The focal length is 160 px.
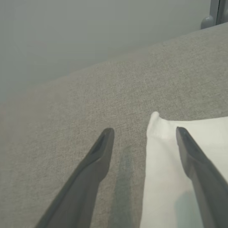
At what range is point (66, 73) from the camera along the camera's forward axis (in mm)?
533

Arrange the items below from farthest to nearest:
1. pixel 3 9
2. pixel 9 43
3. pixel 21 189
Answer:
pixel 9 43, pixel 3 9, pixel 21 189

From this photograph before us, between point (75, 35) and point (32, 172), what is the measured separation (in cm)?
39.8

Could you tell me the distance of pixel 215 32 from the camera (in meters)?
0.185

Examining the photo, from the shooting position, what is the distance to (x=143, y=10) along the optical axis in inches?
16.13

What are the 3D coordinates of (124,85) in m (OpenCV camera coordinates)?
(0.012, -0.032, 0.178)

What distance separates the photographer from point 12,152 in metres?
0.181

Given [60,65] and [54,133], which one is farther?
[60,65]

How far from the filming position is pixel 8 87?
1.838 feet

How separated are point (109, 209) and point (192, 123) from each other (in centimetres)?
8.7

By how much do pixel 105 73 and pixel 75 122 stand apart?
0.079 metres

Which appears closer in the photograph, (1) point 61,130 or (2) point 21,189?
(2) point 21,189

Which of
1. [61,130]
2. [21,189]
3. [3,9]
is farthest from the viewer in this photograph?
[3,9]

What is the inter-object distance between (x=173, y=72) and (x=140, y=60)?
0.056 meters

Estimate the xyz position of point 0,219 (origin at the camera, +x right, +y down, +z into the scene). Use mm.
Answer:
(-91, 85, 137)

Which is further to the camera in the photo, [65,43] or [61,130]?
[65,43]

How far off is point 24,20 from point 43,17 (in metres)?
0.044

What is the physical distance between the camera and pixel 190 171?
0.071m

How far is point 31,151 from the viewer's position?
170 mm

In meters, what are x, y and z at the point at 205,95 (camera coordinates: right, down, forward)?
(0.080, -0.017, 0.125)

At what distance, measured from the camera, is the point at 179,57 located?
17.6cm

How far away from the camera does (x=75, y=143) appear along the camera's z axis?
0.500 ft
